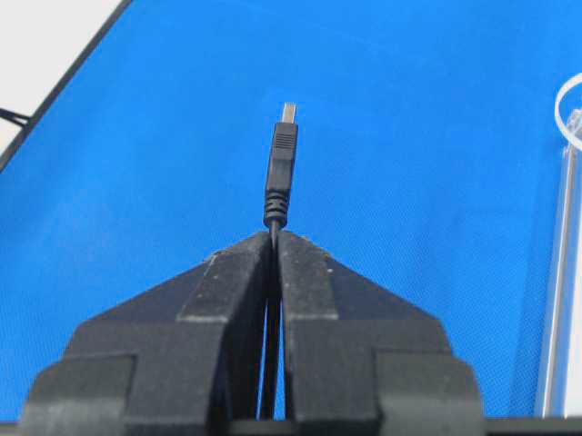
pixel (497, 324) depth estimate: 25.3 cm.
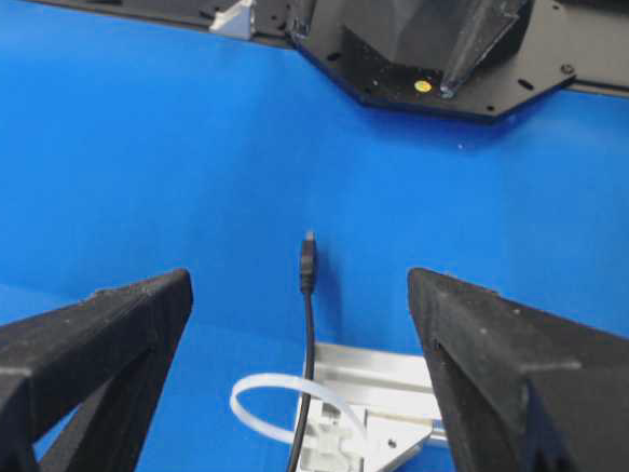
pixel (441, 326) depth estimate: 12.8 cm.
